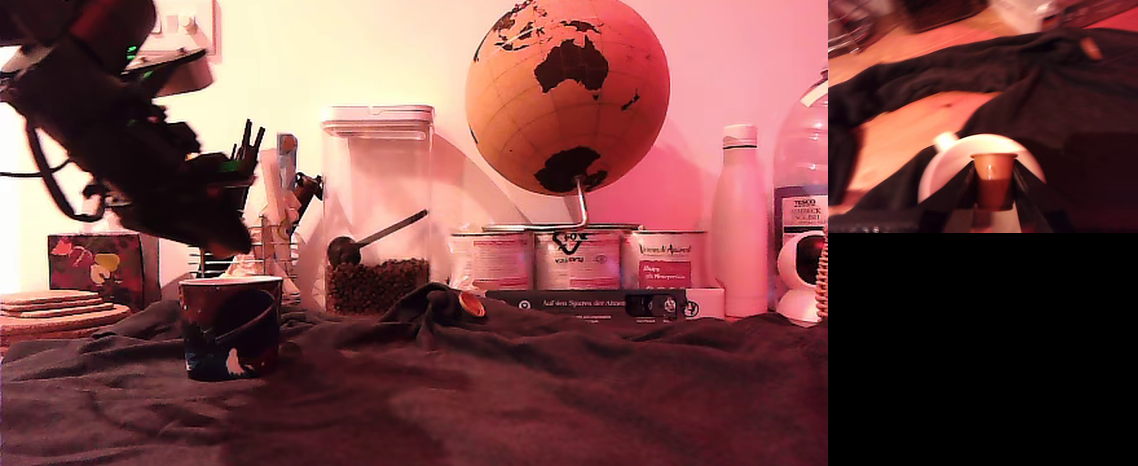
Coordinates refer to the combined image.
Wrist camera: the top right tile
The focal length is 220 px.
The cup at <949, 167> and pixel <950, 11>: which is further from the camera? Pixel <950, 11> is farther.
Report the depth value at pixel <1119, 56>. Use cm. About 28.9 cm from the camera.
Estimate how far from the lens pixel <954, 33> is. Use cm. It's about 37.6 cm away.
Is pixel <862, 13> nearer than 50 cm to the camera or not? yes
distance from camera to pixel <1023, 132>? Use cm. I'd estimate 25.6 cm.
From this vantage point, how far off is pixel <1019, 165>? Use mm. It's roughly 119 mm from the lens.
